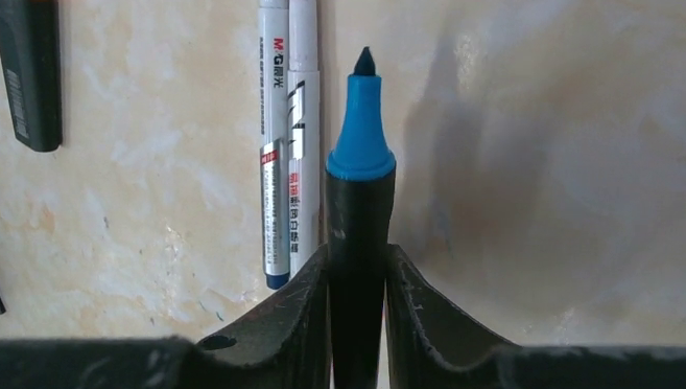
* **the surface at <245, 152> depth from viewpoint:** 17.3 centimetres.
* **the surface at <363, 249> vs the surface at <65, 56> nearer:** The surface at <363, 249>.
* **closer one (the surface at <422, 163>, the surface at <600, 82>):** The surface at <600, 82>.
* **the surface at <65, 56> → the black blue-tipped marker located at <358, 207> length:** 17.9 centimetres.
* **the surface at <373, 146> to the surface at <422, 163> straight line:** 4.0 centimetres.
* **the black blue-tipped marker located at <358, 207> depth from viewpoint:** 10.5 centimetres.
* **the surface at <189, 305> depth (from camera):** 22.3 centimetres.
